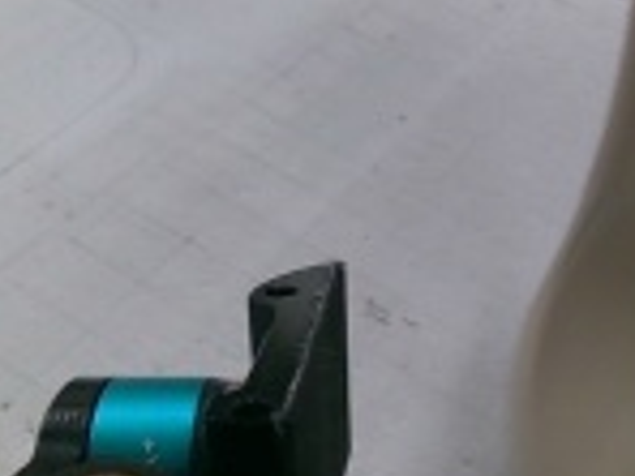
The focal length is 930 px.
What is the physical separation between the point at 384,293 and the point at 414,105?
0.09 meters

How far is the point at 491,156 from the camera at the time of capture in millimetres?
306

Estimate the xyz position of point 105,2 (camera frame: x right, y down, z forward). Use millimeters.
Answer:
(-72, -81, 338)

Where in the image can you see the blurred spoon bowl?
(611, 430)

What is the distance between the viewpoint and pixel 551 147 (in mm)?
312

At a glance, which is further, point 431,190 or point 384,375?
point 431,190

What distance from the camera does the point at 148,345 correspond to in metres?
0.24

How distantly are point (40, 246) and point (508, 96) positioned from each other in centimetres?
16.5

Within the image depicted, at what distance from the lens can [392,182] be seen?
0.29 metres

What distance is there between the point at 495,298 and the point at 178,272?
89 mm

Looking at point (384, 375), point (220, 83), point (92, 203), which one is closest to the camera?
point (384, 375)

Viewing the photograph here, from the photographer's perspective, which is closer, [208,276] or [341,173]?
[208,276]

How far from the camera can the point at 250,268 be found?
26.2cm

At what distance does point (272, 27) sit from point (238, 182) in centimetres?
8.0

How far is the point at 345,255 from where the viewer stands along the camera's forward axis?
26.9 centimetres

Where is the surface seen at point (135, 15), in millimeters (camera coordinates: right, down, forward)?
(-61, -76, 335)

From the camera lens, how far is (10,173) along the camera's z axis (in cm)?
27.8

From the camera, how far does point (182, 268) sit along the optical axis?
260mm
